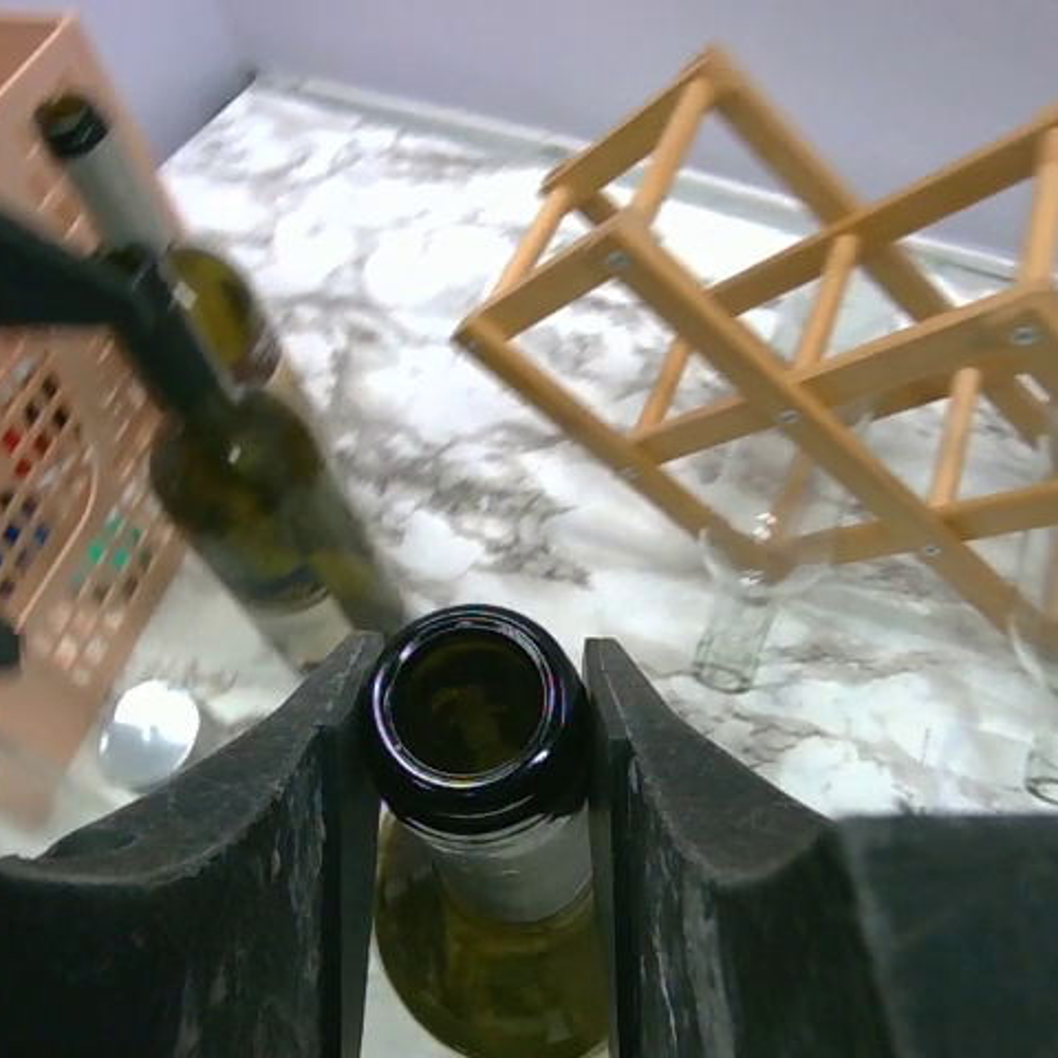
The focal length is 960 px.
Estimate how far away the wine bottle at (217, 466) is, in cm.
38.9
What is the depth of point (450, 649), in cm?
13.2
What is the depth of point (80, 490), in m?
0.63
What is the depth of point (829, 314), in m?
0.43
